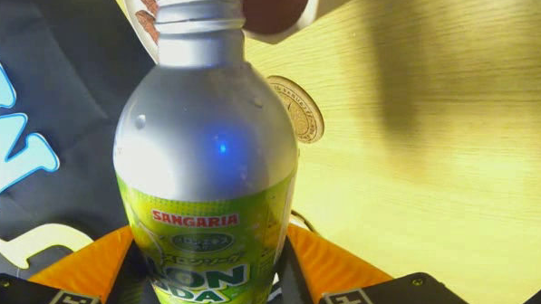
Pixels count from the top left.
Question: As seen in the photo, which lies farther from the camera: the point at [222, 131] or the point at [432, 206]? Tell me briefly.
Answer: Looks like the point at [432, 206].

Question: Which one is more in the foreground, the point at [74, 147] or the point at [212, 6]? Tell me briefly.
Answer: That's the point at [212, 6].

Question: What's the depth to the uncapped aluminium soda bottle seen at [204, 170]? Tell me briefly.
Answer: That's 79 millimeters.

